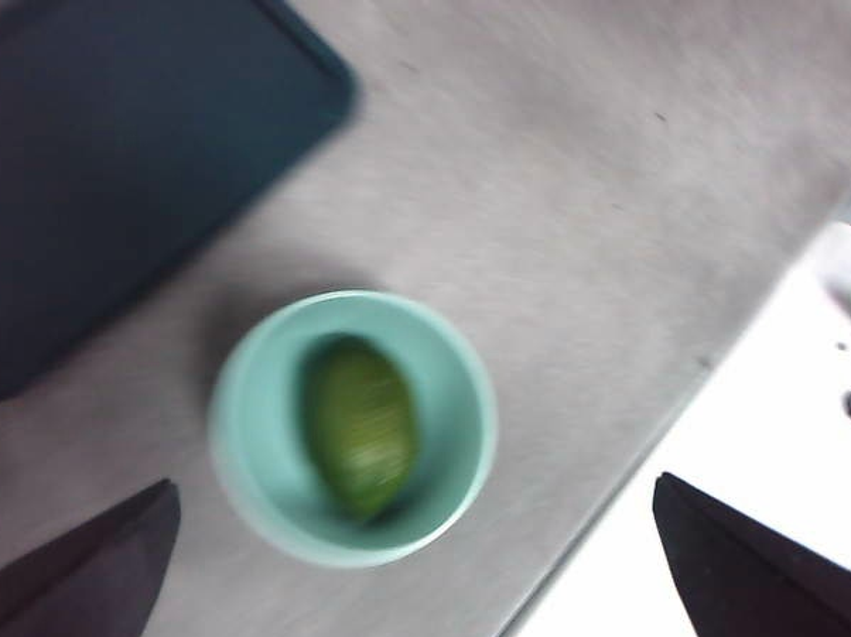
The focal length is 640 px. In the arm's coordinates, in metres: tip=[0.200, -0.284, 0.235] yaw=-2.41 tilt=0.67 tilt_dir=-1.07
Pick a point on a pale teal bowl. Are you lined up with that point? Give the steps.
Pale teal bowl: pixel (269, 469)
Going straight down, the gripper lands at: (351, 517)
Gap right in the image ≈ -0.038 m
Gap up in the image ≈ 0.022 m
Image right, in the arm's axes = (cos(yaw), sin(yaw)) = (cos(-2.41), sin(-2.41)) = (-0.744, -0.668)
Image up, in the arm's axes = (-sin(yaw), cos(yaw)) = (0.668, -0.744)
Move = gap right × image right + gap up × image up = -0.038 × (-0.744, -0.668) + 0.022 × (0.668, -0.744) = (0.043, 0.009) m
Target = tip + move = (0.200, -0.284) + (0.043, 0.009) = (0.243, -0.275) m
Length of the move = √(0.043² + 0.009²) = 0.044 m
Lined up (within 0.02 m)? 0.044 ≥ 0.02, so no
